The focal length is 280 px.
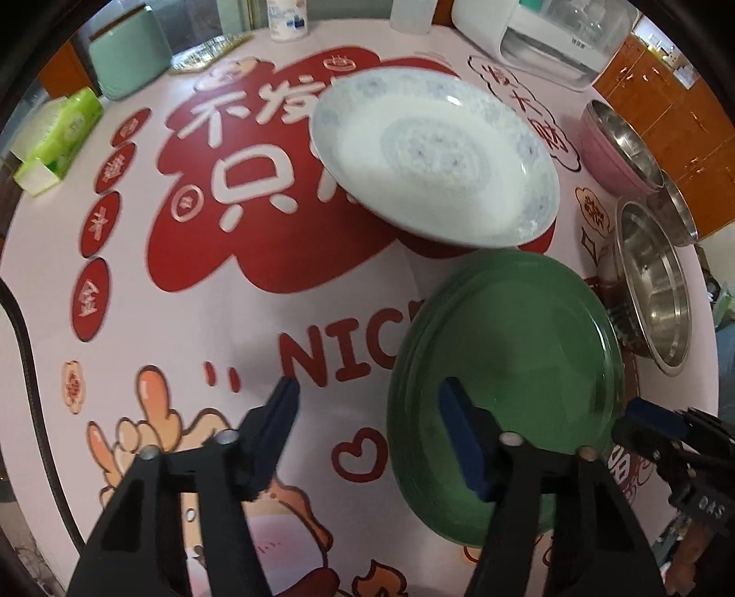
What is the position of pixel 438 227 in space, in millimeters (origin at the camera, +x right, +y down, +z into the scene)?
(42, -48, 154)

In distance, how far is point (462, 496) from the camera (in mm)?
122

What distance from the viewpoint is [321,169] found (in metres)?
0.171

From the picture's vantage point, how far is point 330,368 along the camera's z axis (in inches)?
5.61

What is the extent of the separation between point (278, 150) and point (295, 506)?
0.228 m

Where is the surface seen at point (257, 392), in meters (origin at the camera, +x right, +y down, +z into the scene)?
(-0.057, 0.043, 0.136)

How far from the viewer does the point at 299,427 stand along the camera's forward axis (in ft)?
0.439

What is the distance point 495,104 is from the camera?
0.571 feet

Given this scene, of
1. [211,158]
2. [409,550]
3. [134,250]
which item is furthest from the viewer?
[211,158]

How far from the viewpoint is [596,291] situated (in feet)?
0.567

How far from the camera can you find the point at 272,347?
142 mm

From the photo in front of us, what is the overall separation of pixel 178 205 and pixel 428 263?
17.5 centimetres

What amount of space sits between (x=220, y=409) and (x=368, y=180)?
0.519 ft

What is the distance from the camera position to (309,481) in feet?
0.417

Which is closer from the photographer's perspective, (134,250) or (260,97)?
(134,250)

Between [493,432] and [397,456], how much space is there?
0.057 m

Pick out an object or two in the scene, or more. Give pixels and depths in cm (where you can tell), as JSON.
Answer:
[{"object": "mint container", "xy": [128, 55]}, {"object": "white appliance", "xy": [542, 36]}, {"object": "large steel bowl", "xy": [657, 285]}, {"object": "green tissue box", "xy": [60, 137]}, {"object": "green plate", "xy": [514, 367], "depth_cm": 14.4}, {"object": "white bottle", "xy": [287, 18]}]

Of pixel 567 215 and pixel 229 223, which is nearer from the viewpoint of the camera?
pixel 229 223
